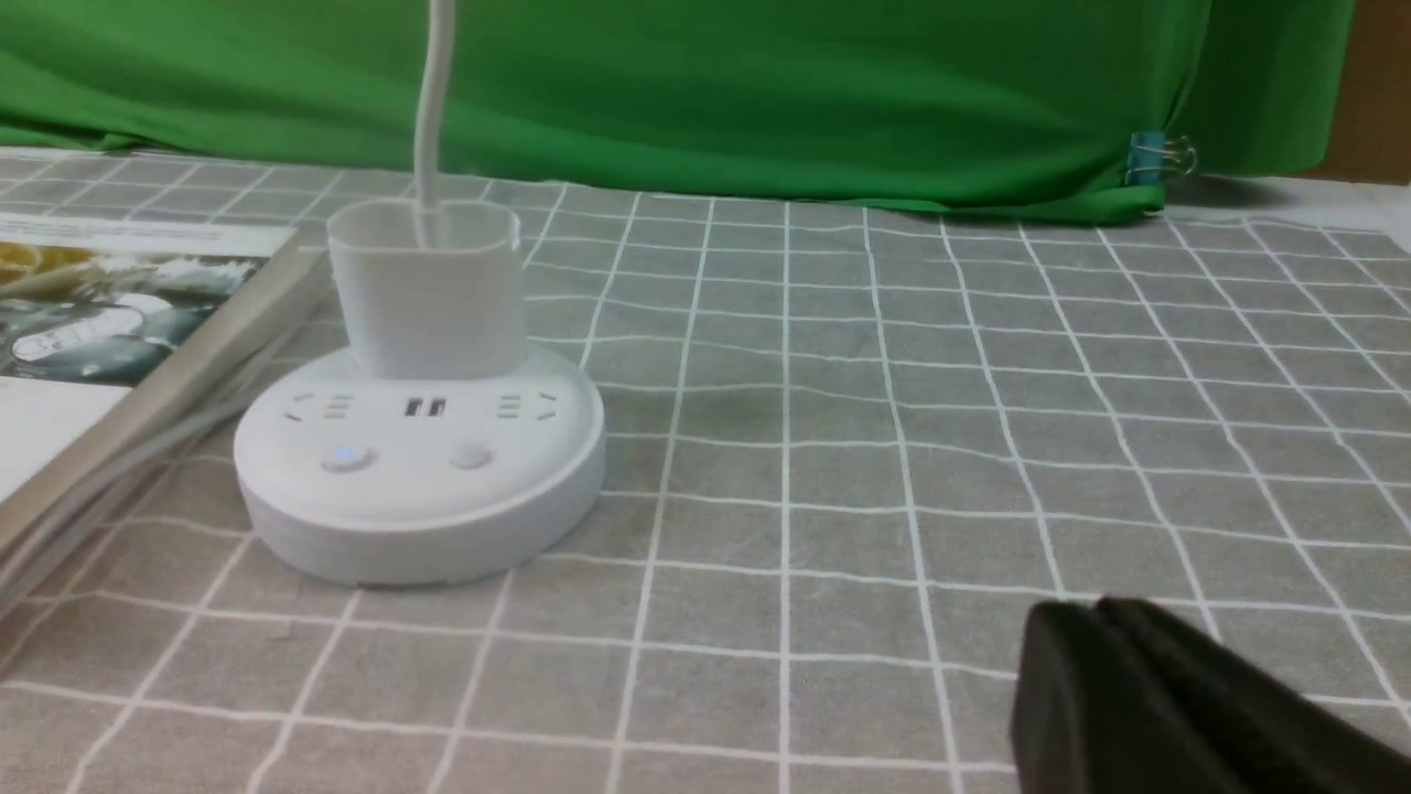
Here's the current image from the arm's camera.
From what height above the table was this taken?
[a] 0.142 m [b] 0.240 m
[b] 0.240 m
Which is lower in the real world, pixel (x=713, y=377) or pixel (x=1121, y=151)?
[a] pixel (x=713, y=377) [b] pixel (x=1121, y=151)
[a] pixel (x=713, y=377)
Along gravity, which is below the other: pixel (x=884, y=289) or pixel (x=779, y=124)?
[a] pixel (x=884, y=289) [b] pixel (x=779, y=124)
[a] pixel (x=884, y=289)
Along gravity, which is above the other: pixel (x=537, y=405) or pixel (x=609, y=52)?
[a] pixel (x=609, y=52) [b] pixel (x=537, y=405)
[a] pixel (x=609, y=52)
